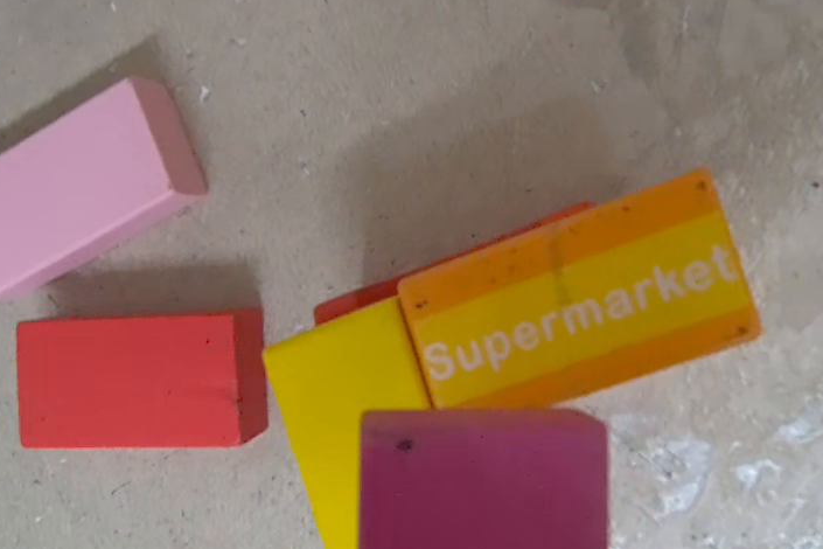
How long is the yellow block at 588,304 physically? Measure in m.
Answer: My estimate is 0.057 m.
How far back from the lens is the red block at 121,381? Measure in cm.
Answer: Depth: 19.0 cm.
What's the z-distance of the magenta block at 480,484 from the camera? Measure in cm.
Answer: Approximately 8.5 cm.
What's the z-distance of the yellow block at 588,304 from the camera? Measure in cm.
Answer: It's roughly 13.5 cm from the lens.
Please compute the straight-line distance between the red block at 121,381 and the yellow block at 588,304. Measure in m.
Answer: Estimated: 0.119 m.
